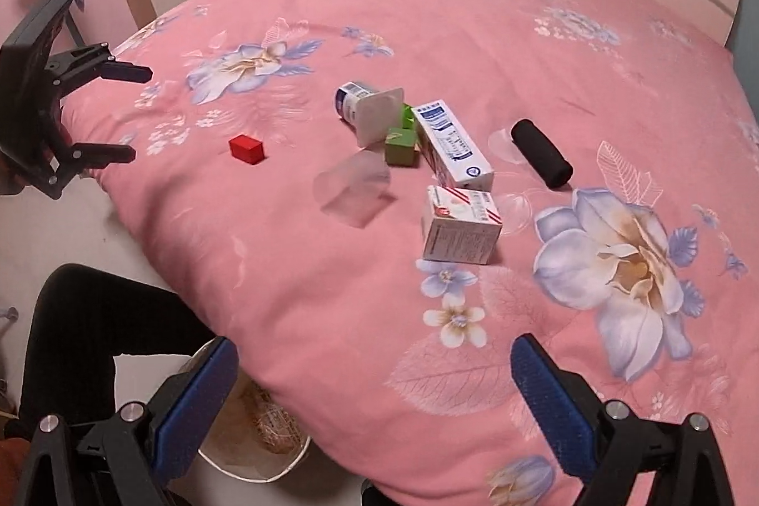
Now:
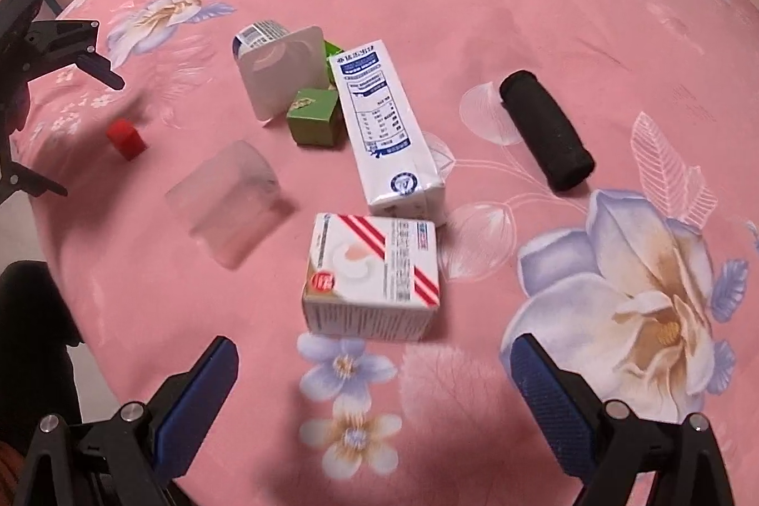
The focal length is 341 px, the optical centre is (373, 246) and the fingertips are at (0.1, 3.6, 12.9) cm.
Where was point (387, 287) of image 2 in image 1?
[475, 215]
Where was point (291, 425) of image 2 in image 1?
[417, 313]
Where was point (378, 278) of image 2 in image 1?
[470, 211]
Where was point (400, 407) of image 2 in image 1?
[482, 302]
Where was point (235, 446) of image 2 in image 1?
[377, 332]
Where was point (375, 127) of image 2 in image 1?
[450, 146]
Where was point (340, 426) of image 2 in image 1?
[448, 313]
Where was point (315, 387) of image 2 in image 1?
[431, 288]
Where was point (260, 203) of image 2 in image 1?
[373, 193]
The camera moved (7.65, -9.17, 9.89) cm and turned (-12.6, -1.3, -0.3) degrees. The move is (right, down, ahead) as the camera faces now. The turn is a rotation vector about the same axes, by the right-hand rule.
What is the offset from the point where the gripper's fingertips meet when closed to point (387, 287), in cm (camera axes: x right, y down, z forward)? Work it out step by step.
In image 1: (475, 215)
Lens distortion: small
Corrected for the turn = (475, 215) rotated by (12.6, 1.3, 0.3) degrees = (489, 137)
Parallax in y = 137 - 287 = -150 px
Pixels from centre = 137 - 246 = -109 px
Depth = (focal length · move down - pixels from centre · move ahead) / parallax = (341 · (-9.17) - (-109) · 9.89) / (-150) = (-3126.97 - (-1078.01)) / (-150) = -2048.96 / (-150) = 13.7 cm
Right of the camera = (x - centre x) · depth / focal length = (387 - 373) · 13.7 / 341 = 0.6 cm
Down from the camera = (y - centre y) · depth / focal length = (287 - 246) · 13.7 / 341 = 1.6 cm
From the fingertips = (right, down, depth) - fingertips = (0.6, 1.6, 13.7) - (0.1, 3.6, 12.9) = (0.5, -2.0, 0.8) cm
Between the fingers? maybe
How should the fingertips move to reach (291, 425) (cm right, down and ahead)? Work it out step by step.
In image 1: (417, 313)
Lens distortion: too large to triangulate
Depth ≈ 14.6 cm
Right of the camera ≈ -4.0 cm
Down from the camera ≈ 8.7 cm
From the fingertips = (right, down, depth) - fingertips = (-4.0, 8.7, 14.6) - (0.1, 3.6, 12.9) = (-4.1, 5.1, 1.7) cm
Between the fingers? no
